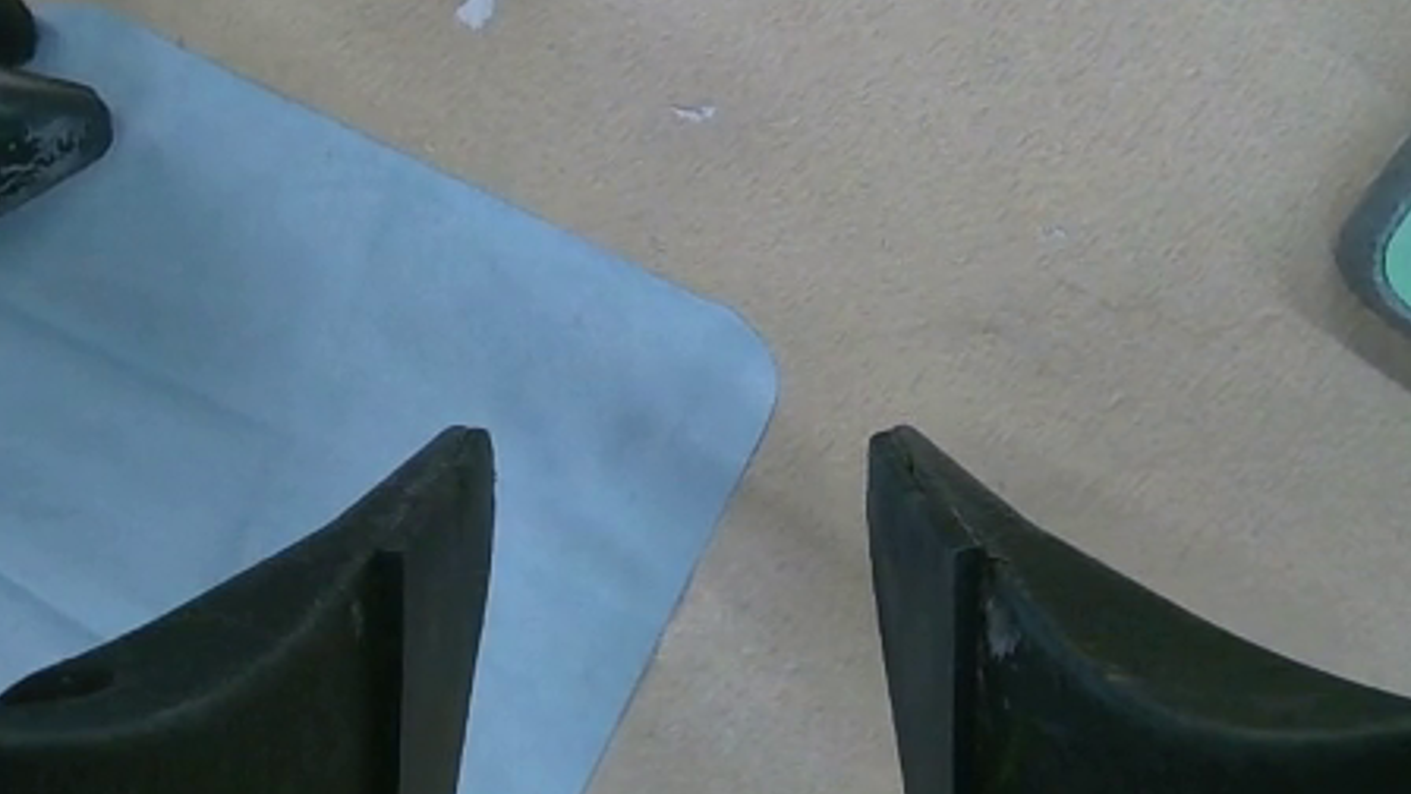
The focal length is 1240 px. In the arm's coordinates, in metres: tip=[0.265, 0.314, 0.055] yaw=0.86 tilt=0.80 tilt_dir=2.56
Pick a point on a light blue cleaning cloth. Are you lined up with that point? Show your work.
Light blue cleaning cloth: pixel (187, 354)
Going straight down, the gripper lands at: (719, 396)
Offset right in the picture ~ -0.088 m
Offset up in the picture ~ 0.005 m
Picture right, in the arm's axes = (cos(yaw), sin(yaw)) = (cos(0.86), sin(0.86)) = (0.652, 0.758)
Picture up, in the arm's axes = (-sin(yaw), cos(yaw)) = (-0.758, 0.652)
Move = offset right * picture right + offset up * picture up = -0.088 * (0.652, 0.758) + 0.005 * (-0.758, 0.652) = (-0.061, -0.063) m
Target = tip + move = (0.265, 0.314) + (-0.061, -0.063) = (0.204, 0.251) m
Distance to move = sqrt((-0.061)**2 + (-0.063)**2) = 0.088 m
Lined up (within 0.02 m)? 0.088 >= 0.02, so no
